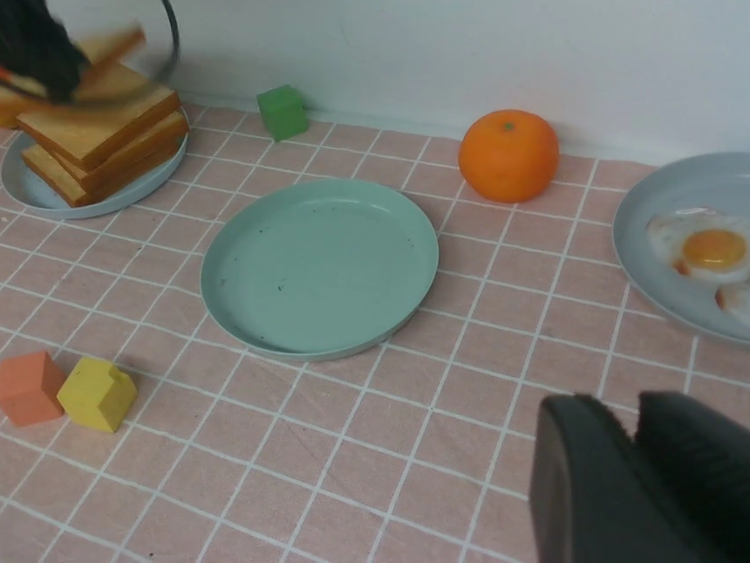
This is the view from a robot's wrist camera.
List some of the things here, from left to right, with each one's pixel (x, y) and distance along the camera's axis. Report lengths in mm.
gray plate: [23, 185]; 775 mm
yellow block: [97, 394]; 537 mm
green block: [282, 112]; 739 mm
green plate: [329, 269]; 624 mm
orange fruit: [509, 156]; 609 mm

